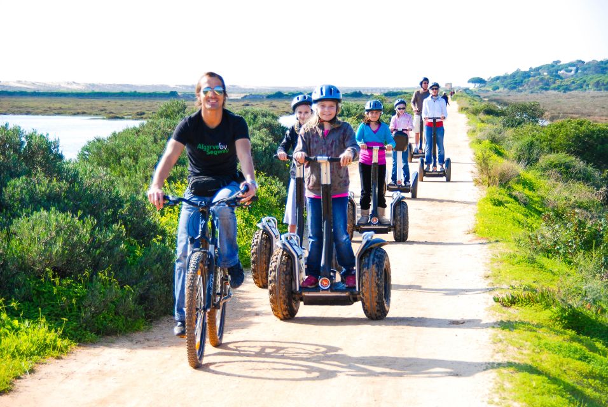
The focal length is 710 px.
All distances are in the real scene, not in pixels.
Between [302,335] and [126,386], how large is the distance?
5.98ft

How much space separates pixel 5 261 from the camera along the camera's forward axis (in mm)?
6738

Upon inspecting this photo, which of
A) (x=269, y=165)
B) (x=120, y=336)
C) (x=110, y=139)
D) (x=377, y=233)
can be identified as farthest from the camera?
(x=110, y=139)

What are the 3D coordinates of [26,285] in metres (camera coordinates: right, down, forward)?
(-2.60, 0.77, 6.67)

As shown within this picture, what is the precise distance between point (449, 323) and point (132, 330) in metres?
3.09

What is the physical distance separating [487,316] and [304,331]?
1.97 metres

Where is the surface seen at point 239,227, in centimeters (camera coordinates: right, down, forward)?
(-101, 38, 1120)

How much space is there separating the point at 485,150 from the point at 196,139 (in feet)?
65.7

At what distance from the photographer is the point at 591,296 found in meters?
8.27

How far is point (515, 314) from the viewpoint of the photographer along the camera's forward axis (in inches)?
289

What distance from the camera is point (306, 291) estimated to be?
6758 mm

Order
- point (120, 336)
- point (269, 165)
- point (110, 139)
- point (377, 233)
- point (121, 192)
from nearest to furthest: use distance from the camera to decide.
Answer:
point (120, 336) → point (121, 192) → point (377, 233) → point (269, 165) → point (110, 139)

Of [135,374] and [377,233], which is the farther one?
[377,233]

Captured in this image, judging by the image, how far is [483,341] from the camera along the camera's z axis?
6.41m

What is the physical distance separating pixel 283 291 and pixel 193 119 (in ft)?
6.39

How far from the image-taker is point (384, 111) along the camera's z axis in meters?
49.9

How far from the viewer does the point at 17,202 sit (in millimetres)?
7945

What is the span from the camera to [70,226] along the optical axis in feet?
23.6

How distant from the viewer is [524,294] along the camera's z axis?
7801 mm

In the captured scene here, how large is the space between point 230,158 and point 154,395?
1962 mm

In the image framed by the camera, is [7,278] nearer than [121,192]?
Yes

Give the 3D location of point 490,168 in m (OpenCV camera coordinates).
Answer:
(4.75, -0.88, 18.12)

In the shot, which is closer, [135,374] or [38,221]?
[135,374]
